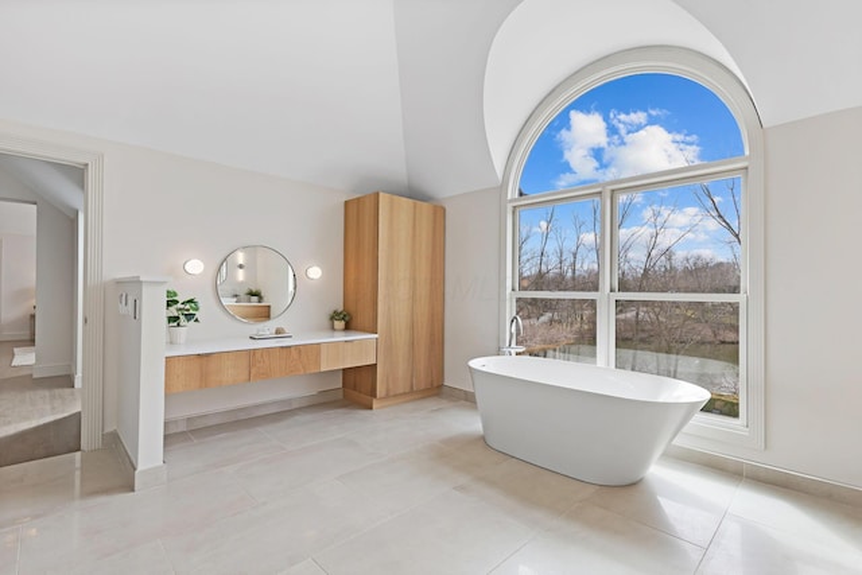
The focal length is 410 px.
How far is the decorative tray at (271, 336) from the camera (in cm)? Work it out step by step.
Endpoints: (249, 337), (292, 335)
Actual span: about 37.4 cm
Apparent span = sqrt((292 - 249)^2 + (337 - 335)^2) = 43 px
Distance = focal length * actual span / apparent span = 410 * 37.4 / 43 = 356.6 cm
